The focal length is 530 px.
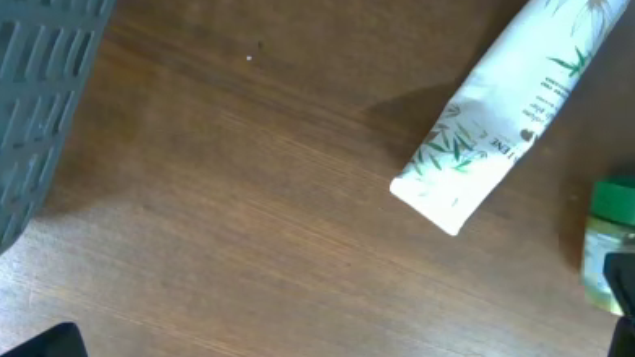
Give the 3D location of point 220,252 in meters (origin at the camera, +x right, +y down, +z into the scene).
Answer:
(-0.068, 0.052, 0.379)

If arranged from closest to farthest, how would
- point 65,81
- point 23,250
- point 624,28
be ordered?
1. point 65,81
2. point 624,28
3. point 23,250

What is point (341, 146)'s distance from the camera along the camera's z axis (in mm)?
363

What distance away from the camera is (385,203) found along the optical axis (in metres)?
0.37

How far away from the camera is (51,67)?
287 millimetres

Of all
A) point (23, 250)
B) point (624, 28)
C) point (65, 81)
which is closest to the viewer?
point (65, 81)

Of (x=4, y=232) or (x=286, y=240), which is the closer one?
(x=4, y=232)

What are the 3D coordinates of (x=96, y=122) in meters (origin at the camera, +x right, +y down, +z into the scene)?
(-0.149, -0.038, 0.366)

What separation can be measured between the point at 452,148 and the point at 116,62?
228 mm

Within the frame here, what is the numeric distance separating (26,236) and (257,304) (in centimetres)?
16.7

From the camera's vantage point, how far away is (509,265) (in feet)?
1.23

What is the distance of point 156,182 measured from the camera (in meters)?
0.37

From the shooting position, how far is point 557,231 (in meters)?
0.37

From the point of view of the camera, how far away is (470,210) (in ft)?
1.12

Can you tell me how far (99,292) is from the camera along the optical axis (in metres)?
0.39

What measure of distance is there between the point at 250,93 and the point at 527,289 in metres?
0.24

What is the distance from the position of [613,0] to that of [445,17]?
0.10 metres

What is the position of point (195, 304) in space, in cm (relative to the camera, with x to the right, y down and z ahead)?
(-8.6, 9.0, 38.6)

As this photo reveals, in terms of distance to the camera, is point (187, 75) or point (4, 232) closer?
point (4, 232)

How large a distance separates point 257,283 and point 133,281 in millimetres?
87

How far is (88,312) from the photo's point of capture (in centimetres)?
39.0

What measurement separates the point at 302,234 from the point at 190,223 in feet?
0.26

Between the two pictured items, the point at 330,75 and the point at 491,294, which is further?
the point at 491,294
